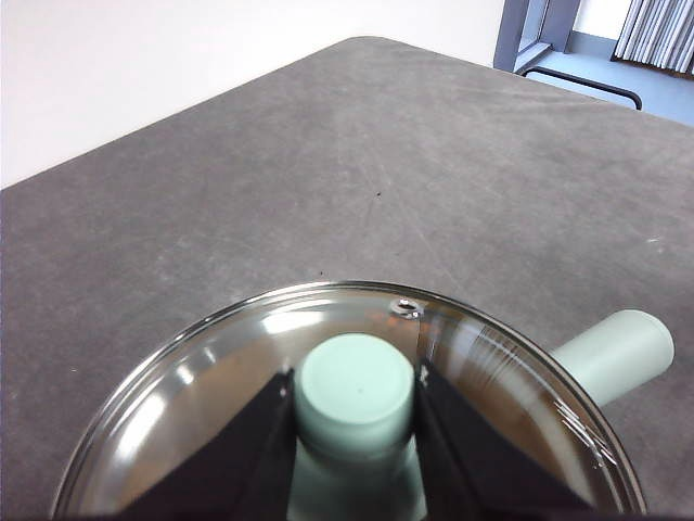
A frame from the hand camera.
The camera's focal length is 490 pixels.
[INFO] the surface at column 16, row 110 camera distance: 46 cm.
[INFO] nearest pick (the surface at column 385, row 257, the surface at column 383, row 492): The surface at column 383, row 492.
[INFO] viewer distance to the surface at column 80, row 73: 50 cm.
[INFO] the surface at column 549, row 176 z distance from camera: 53 cm.
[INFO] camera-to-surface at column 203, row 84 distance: 63 cm.
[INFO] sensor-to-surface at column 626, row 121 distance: 64 cm.
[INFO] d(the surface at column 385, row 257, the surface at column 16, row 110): 37 cm.
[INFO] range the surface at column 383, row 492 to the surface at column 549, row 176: 49 cm.
